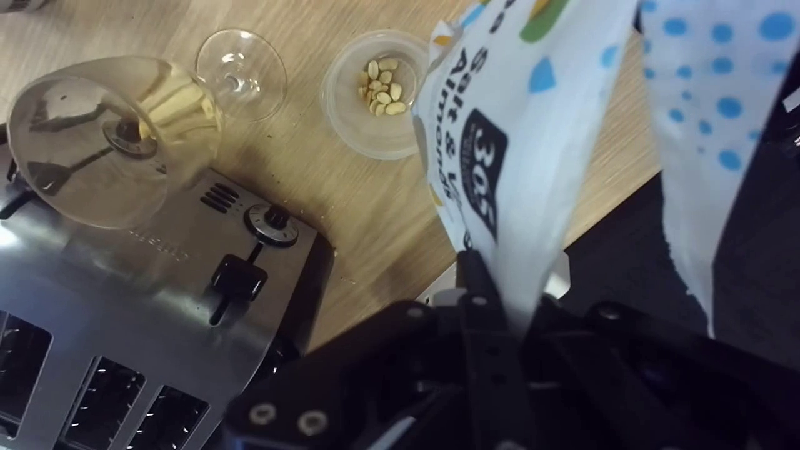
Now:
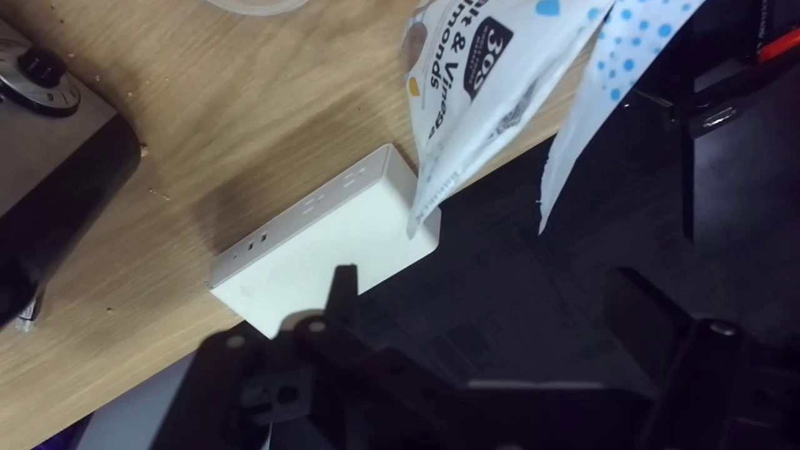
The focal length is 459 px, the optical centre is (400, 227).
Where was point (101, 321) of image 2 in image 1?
hidden
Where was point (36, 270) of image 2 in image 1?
[300, 349]
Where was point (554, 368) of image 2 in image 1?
hidden
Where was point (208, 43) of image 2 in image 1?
[368, 172]
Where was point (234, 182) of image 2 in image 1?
[398, 263]
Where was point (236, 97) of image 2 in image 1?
[391, 202]
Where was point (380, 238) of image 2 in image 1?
hidden
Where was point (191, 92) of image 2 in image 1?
[361, 207]
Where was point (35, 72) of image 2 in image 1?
[274, 221]
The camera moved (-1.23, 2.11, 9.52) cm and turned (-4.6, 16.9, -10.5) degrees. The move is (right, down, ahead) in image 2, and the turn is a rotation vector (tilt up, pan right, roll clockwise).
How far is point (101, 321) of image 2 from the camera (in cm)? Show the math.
In image 1: hidden, so can't triangulate
Estimated depth ≈ 43.4 cm
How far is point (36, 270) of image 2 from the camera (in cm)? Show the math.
In image 1: (300, 349)
Lens distortion: small
Without the rotation = (300, 349) rotated by (4.6, -16.9, 10.5) degrees = (127, 287)
Shift in x = 127 - 36 = 91 px
Pixels from centre = 127 - 400 = -273 px
Depth = (focal length · move right - pixels from centre · move ahead) / shift = (459 · (-1.23) - (-273) · 9.52) / 91 = (-564.57 - (-2598.96)) / 91 = 2034.39 / 91 = 22.4 cm
